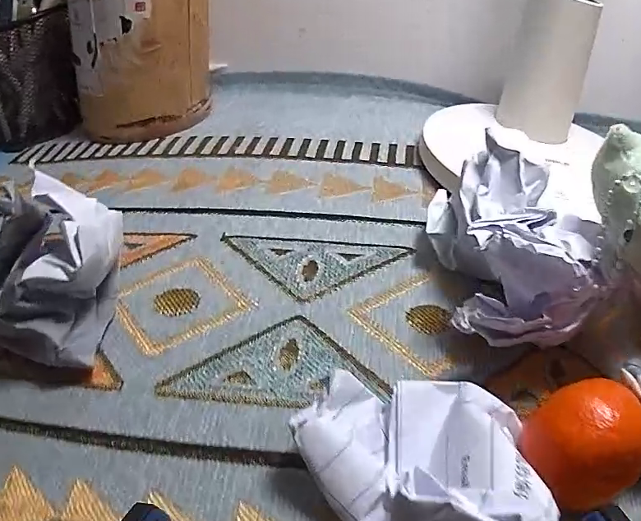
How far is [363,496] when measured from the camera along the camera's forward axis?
12.0 centimetres

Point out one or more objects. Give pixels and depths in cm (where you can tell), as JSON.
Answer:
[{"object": "mesh pen cup", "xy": [24, 71]}, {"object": "orange", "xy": [587, 440], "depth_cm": 11.3}, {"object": "white desk lamp", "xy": [542, 62], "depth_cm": 26.8}, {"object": "round wooden pen holder", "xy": [140, 46], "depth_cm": 27.4}]

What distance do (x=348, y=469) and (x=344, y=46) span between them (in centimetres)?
31.6

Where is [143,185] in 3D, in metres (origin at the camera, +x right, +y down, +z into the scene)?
(-0.098, -0.045, 0.268)

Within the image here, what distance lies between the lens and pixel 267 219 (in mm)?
241

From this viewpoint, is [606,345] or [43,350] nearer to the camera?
[43,350]

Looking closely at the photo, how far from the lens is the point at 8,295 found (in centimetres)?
14.9

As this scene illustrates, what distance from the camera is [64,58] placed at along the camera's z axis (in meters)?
0.31

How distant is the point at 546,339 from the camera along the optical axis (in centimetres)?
15.3

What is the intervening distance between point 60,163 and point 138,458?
23.0 centimetres

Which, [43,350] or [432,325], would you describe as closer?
[43,350]

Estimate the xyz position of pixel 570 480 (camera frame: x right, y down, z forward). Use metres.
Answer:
(0.067, 0.057, 0.114)

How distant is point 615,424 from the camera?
113 mm

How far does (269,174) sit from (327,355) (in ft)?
0.43

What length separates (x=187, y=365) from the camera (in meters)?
0.17

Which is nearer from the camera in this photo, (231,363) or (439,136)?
(231,363)

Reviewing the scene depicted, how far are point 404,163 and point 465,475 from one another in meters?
0.21

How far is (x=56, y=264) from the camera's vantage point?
152 millimetres
